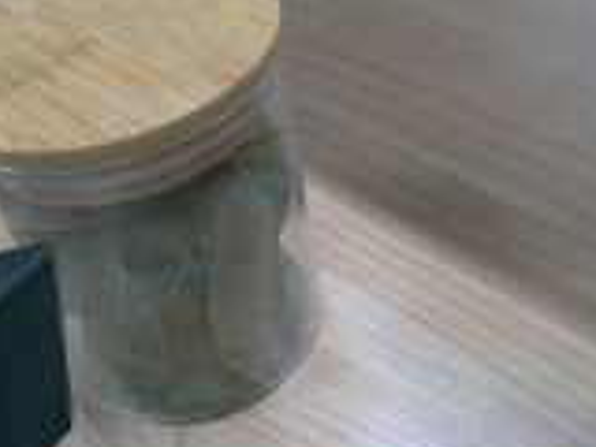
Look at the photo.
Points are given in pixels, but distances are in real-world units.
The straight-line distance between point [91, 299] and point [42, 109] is 0.043 m.
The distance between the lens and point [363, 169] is 0.243 m.
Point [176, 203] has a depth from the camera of 0.145 m.
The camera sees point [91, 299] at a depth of 0.162 m.
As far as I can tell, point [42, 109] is 0.137 m from the camera.
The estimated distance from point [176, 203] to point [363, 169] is 0.107 m.
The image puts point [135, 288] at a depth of 0.158 m.
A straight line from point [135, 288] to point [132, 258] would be 0.009 m long.
